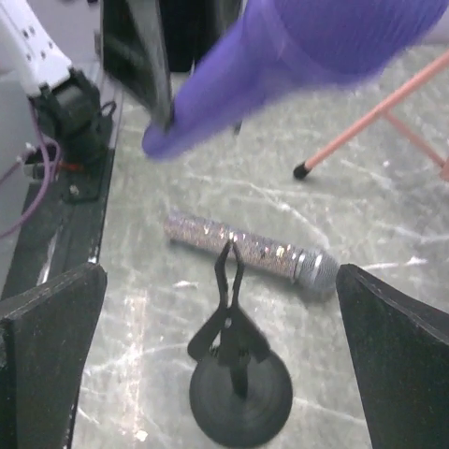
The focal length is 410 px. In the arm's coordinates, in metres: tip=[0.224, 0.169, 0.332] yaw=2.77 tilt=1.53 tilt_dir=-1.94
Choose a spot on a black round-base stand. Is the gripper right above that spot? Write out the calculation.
Black round-base stand: pixel (241, 420)
Where the gripper would land: (246, 441)
Error right in the image: about -0.004 m
Error up in the image: about 0.018 m
Image right, in the arm's axes = (cos(yaw), sin(yaw)) = (cos(2.77), sin(2.77)) = (-0.932, 0.363)
Image up, in the arm's axes = (-sin(yaw), cos(yaw)) = (-0.363, -0.932)
Move = error right * image right + error up * image up = -0.004 * (-0.932, 0.363) + 0.018 * (-0.363, -0.932) = (-0.003, -0.018) m
New position = tip + move = (0.224, 0.169) + (-0.003, -0.018) = (0.221, 0.151) m
Length of the move = sqrt((-0.003)^2 + (-0.018)^2) = 0.018 m
Lined up (within 0.02 m)? 0.018 < 0.02, so yes
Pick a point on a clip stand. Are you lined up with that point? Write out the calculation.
Clip stand: pixel (241, 383)
Where the gripper would land: (246, 441)
Error right in the image: about -0.002 m
Error up in the image: about 0.047 m
Image right, in the arm's axes = (cos(yaw), sin(yaw)) = (cos(2.77), sin(2.77)) = (-0.932, 0.363)
Image up, in the arm's axes = (-sin(yaw), cos(yaw)) = (-0.363, -0.932)
Move = error right * image right + error up * image up = -0.002 * (-0.932, 0.363) + 0.047 * (-0.363, -0.932) = (-0.015, -0.045) m
New position = tip + move = (0.224, 0.169) + (-0.015, -0.045) = (0.209, 0.124) m
Length of the move = sqrt((-0.015)^2 + (-0.045)^2) = 0.047 m
Lined up (within 0.02 m)? 0.047 >= 0.02, so no
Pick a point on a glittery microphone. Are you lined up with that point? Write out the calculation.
Glittery microphone: pixel (307, 267)
Where the gripper would land: (246, 441)
Error right in the image: about 0.075 m
Error up in the image: about 0.176 m
Image right, in the arm's axes = (cos(yaw), sin(yaw)) = (cos(2.77), sin(2.77)) = (-0.932, 0.363)
Image up, in the arm's axes = (-sin(yaw), cos(yaw)) = (-0.363, -0.932)
Move = error right * image right + error up * image up = 0.075 * (-0.932, 0.363) + 0.176 * (-0.363, -0.932) = (-0.134, -0.137) m
New position = tip + move = (0.224, 0.169) + (-0.134, -0.137) = (0.090, 0.032) m
Length of the move = sqrt((-0.134)^2 + (-0.137)^2) = 0.192 m
Lined up (within 0.02 m)? 0.192 >= 0.02, so no
